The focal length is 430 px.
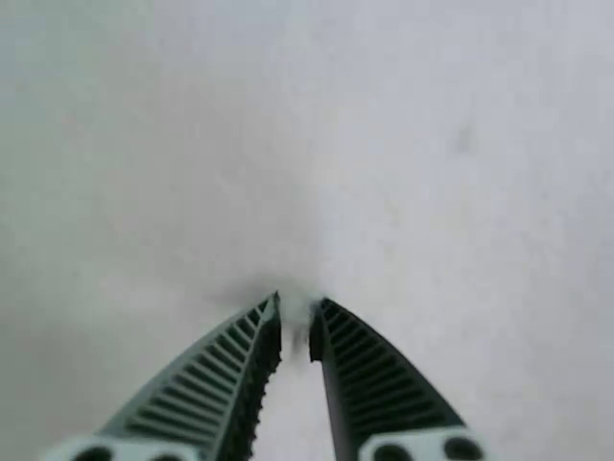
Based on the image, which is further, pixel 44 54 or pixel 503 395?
pixel 503 395

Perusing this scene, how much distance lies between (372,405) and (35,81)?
0.120 m

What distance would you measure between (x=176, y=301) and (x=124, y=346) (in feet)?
0.074

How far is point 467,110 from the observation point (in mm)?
124

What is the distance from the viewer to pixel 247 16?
0.116 metres

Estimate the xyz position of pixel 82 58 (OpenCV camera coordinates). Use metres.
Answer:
(-0.061, -0.047, 0.118)

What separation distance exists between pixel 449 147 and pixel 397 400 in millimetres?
73

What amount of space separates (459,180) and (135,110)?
0.095 meters

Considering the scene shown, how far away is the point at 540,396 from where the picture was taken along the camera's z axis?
0.145m

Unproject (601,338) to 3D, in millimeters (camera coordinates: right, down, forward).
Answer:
(95, 35, 141)

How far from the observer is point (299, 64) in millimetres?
119

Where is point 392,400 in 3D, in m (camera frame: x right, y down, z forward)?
(0.018, 0.035, 0.089)

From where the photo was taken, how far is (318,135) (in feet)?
0.406

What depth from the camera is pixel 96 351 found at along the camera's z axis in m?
0.136

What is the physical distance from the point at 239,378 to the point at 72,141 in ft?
0.267

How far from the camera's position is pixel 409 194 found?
0.129 metres

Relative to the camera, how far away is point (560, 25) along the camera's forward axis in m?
0.119

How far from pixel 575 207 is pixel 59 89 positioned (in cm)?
15.3

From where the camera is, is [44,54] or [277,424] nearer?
[44,54]

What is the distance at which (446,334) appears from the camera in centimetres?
13.9
